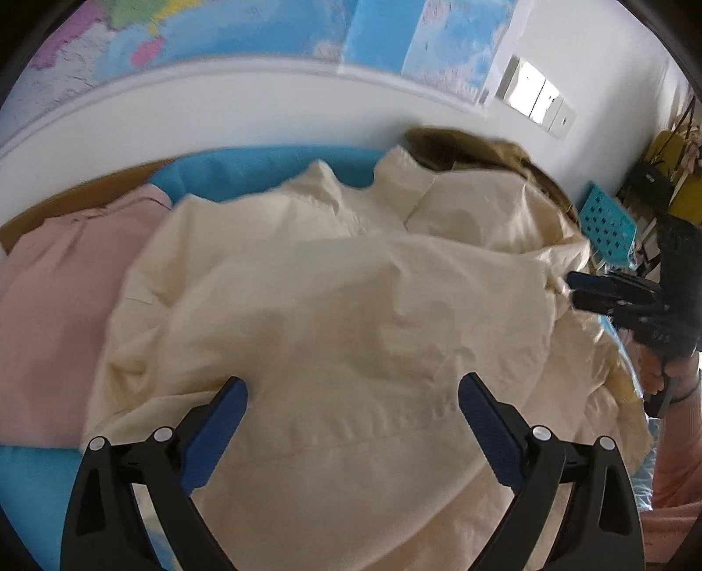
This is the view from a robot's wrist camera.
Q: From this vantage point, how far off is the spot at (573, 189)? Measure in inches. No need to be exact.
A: 21 inches.
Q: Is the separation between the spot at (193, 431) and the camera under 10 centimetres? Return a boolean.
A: True
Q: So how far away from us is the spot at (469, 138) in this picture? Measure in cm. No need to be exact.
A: 27 centimetres.
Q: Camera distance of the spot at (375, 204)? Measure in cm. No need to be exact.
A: 26 centimetres.
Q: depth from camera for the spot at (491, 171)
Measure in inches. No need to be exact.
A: 10 inches.
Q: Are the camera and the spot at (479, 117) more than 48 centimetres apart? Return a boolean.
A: False
